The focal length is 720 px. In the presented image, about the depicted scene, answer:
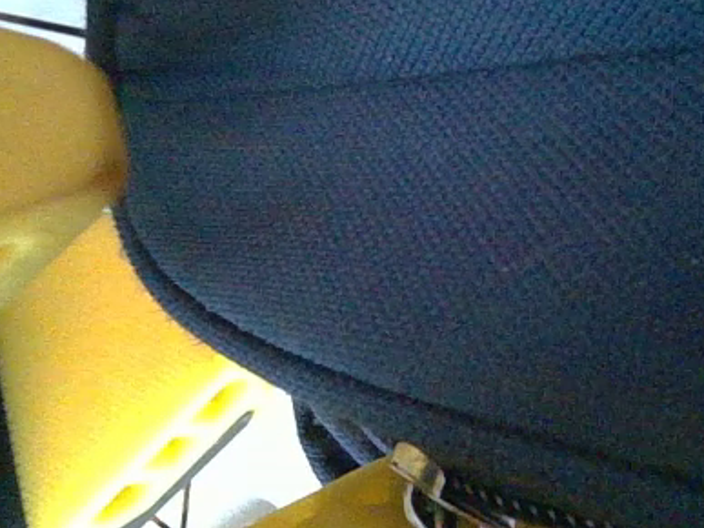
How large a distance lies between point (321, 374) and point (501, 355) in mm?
20

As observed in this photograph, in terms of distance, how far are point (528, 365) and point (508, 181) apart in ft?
0.056

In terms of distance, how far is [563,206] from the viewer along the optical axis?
0.205ft

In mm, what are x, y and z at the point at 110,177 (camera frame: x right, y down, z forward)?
(-20, -7, 63)

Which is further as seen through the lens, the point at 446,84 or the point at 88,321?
the point at 88,321

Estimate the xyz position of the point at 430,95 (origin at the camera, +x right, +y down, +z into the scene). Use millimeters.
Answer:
(8, -17, 71)

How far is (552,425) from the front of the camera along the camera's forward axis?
6.3cm

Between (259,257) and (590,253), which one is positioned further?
(259,257)

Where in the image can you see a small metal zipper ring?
(439, 519)

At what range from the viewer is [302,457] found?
0.261 metres

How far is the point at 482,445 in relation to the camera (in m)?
0.065

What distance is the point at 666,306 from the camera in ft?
0.194

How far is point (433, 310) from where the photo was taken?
71 millimetres

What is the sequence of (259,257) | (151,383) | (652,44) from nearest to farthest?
(652,44)
(259,257)
(151,383)

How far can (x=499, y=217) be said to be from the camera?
0.217 feet

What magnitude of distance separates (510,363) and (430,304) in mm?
10

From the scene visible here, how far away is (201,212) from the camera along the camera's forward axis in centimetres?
8.8
